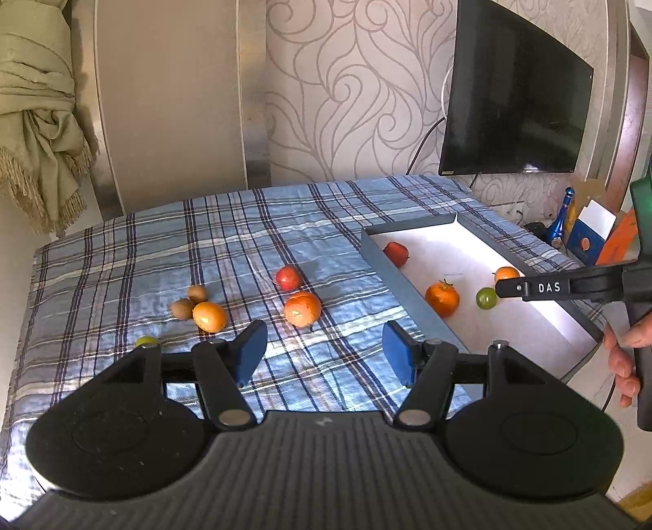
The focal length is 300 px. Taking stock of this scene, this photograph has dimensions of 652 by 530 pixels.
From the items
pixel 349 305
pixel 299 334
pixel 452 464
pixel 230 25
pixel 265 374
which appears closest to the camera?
pixel 452 464

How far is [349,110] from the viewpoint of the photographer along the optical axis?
67.1 cm

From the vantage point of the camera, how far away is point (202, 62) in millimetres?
456

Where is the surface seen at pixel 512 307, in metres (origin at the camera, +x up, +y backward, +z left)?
(-0.064, -0.325, -0.234)

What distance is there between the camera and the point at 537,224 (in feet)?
3.885

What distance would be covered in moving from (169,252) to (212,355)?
15.31 inches

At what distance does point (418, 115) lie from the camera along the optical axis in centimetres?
73.8

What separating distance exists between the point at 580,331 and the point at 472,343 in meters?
0.150

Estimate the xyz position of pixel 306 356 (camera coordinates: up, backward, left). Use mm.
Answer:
(-97, -286, 19)

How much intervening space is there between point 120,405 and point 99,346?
1.001 feet

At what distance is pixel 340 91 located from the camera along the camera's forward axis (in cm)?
63.5

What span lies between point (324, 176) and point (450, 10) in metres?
0.610

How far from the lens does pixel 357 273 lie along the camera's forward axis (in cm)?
39.1

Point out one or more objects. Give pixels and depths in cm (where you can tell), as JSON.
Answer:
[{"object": "red fruit", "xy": [288, 278], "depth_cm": 35.1}, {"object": "tied curtain", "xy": [37, 106]}, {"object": "small green fruit", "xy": [146, 341]}, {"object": "black TV", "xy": [514, 98], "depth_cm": 70.5}]

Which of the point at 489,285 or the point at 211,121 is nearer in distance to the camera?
the point at 489,285

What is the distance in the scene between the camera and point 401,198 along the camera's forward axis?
59.1cm

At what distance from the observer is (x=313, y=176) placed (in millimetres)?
738
